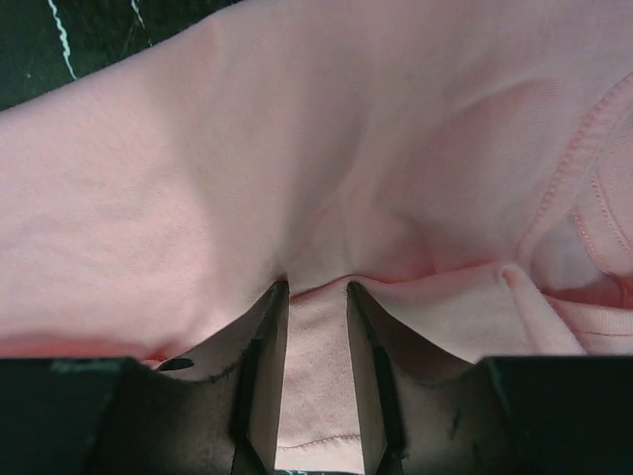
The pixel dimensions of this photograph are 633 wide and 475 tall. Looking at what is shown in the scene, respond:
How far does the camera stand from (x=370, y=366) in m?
0.083

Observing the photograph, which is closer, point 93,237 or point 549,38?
point 549,38

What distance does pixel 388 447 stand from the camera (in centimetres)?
6.5

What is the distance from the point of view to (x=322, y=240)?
13.7 centimetres

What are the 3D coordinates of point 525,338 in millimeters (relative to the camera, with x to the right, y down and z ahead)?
(73, 35, 137)

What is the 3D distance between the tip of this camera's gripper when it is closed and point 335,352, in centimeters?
2.7

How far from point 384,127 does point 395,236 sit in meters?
0.037

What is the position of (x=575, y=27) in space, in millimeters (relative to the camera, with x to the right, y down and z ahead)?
(65, -54, 97)

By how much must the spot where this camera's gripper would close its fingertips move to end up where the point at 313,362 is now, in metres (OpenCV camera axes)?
(-0.001, 0.030, 0.009)

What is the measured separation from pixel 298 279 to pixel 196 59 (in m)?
0.079

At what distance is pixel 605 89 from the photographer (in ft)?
0.347

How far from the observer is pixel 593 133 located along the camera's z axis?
11.0 centimetres

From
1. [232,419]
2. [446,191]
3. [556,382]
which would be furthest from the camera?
[446,191]

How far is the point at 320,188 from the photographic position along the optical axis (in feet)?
0.415

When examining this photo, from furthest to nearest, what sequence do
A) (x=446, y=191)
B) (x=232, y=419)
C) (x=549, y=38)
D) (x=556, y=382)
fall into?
1. (x=446, y=191)
2. (x=549, y=38)
3. (x=232, y=419)
4. (x=556, y=382)

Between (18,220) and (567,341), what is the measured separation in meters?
0.202

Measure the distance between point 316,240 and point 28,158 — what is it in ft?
0.332

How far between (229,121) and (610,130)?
0.364ft

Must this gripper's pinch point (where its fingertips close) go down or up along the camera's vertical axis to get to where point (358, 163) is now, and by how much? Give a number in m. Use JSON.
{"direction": "up", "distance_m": 0.044}

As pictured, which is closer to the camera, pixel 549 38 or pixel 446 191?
pixel 549 38

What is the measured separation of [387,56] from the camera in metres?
0.105

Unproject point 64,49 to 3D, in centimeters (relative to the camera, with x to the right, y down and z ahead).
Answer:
(-7.6, -5.7, 11.3)

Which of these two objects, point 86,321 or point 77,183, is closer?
point 77,183

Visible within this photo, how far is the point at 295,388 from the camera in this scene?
0.164 metres

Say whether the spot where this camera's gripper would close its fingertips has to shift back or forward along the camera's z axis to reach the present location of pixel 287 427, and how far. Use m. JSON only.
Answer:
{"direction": "forward", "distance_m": 0.022}

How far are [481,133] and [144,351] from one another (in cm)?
15.9

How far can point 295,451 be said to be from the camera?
174 mm
